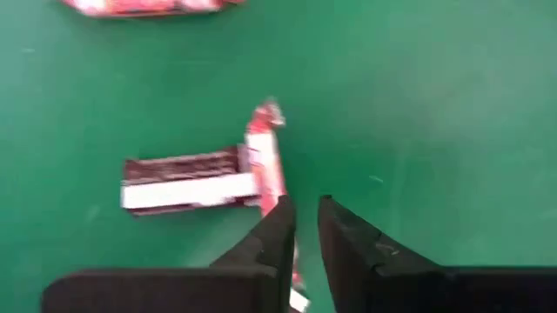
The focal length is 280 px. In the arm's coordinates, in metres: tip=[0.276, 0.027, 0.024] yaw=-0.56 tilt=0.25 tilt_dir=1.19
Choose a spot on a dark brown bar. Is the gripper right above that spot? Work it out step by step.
Dark brown bar: pixel (185, 182)
Where the gripper would land: (304, 189)
Offset right in the image ~ -0.058 m
Offset up in the image ~ 0.005 m
Image right, in the arm's axes = (cos(yaw), sin(yaw)) = (cos(-0.56), sin(-0.56)) = (0.847, -0.531)
Image up, in the arm's axes = (-sin(yaw), cos(yaw)) = (0.531, 0.847)
Move = offset right * image right + offset up * image up = -0.058 * (0.847, -0.531) + 0.005 * (0.531, 0.847) = (-0.046, 0.035) m
Target = tip + move = (0.276, 0.027) + (-0.046, 0.035) = (0.230, 0.062) m
Distance to move = sqrt((-0.046)**2 + 0.035**2) = 0.058 m
Lined up (within 0.02 m)? 0.058 >= 0.02, so no
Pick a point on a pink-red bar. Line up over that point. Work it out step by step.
Pink-red bar: pixel (264, 161)
Where the gripper would land: (304, 189)
Offset right in the image ~ -0.020 m
Offset up in the image ~ 0.015 m
Image right, in the arm's axes = (cos(yaw), sin(yaw)) = (cos(-0.56), sin(-0.56)) = (0.847, -0.531)
Image up, in the arm's axes = (-sin(yaw), cos(yaw)) = (0.531, 0.847)
Move = offset right * image right + offset up * image up = -0.020 * (0.847, -0.531) + 0.015 * (0.531, 0.847) = (-0.009, 0.023) m
Target = tip + move = (0.276, 0.027) + (-0.009, 0.023) = (0.267, 0.050) m
Distance to move = sqrt((-0.009)**2 + 0.023**2) = 0.025 m
Lined up before the move (within 0.02 m)? 0.025 >= 0.02, so no
